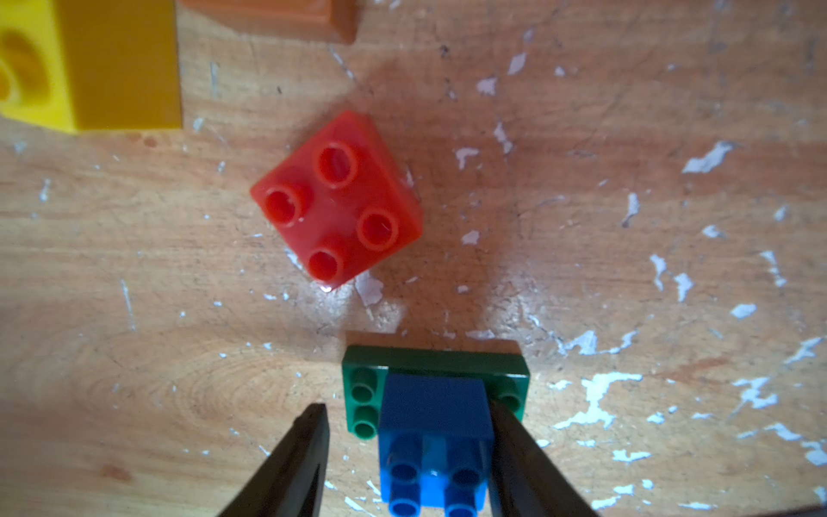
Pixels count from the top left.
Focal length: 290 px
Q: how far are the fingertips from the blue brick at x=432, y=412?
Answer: 1.6 centimetres
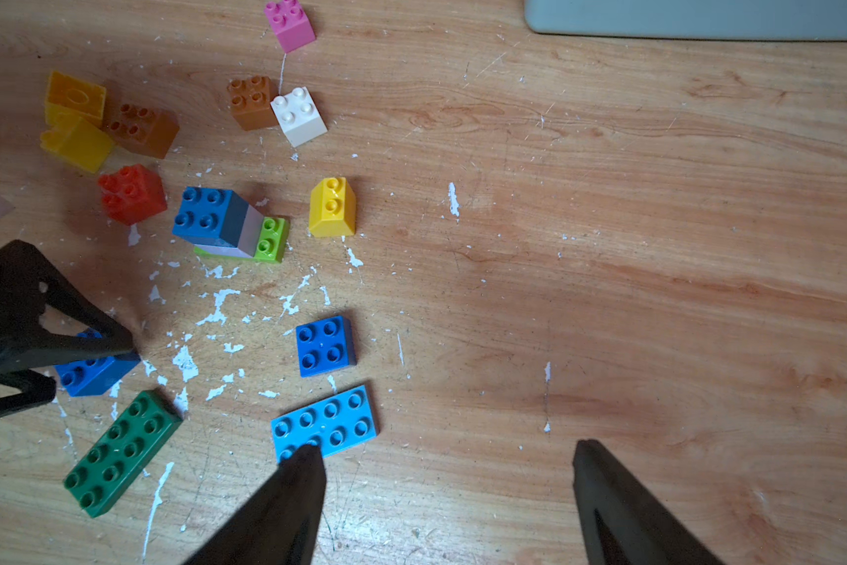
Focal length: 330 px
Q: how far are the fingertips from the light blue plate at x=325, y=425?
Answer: 15.1 centimetres
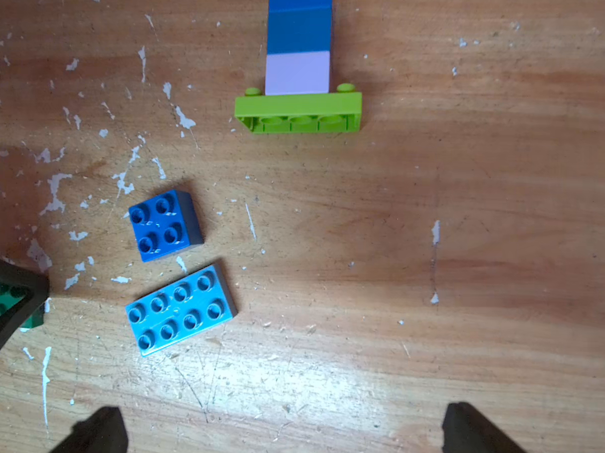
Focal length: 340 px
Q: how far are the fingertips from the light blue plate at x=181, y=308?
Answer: 12.3 centimetres
